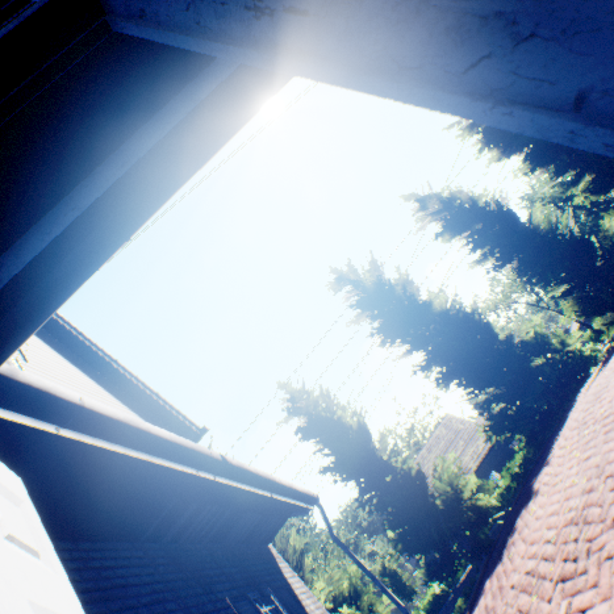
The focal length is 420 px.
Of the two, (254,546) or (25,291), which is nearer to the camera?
(25,291)

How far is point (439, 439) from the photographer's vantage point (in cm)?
3874

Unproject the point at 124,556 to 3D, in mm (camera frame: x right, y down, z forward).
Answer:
(-2105, 2822, 4902)

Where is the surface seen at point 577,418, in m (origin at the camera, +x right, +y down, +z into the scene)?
(4.69, 1.91, 7.96)

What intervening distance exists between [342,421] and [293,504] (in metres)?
8.21

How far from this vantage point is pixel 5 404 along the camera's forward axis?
270cm

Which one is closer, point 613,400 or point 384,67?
point 384,67

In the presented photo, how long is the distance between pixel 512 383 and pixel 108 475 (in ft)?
50.3

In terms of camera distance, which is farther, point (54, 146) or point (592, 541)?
point (592, 541)

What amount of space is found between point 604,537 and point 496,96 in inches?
166

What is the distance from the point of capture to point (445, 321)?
16.8m

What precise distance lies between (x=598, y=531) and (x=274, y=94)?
4.41 m

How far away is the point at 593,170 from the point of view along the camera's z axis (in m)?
18.8

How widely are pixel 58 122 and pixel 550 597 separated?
531 cm

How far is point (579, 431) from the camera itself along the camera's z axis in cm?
704

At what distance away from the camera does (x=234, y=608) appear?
5972 mm

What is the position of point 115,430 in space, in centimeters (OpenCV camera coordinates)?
(-168, 106, 363)

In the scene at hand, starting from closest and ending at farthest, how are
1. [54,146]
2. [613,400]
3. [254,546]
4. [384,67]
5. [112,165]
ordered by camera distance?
1. [384,67]
2. [54,146]
3. [112,165]
4. [613,400]
5. [254,546]

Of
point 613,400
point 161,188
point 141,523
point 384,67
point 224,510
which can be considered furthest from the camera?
point 224,510

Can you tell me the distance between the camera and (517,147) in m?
20.8

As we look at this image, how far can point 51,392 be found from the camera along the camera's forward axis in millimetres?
2974

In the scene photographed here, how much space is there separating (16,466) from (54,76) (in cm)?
339

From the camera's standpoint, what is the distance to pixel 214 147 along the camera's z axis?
290cm
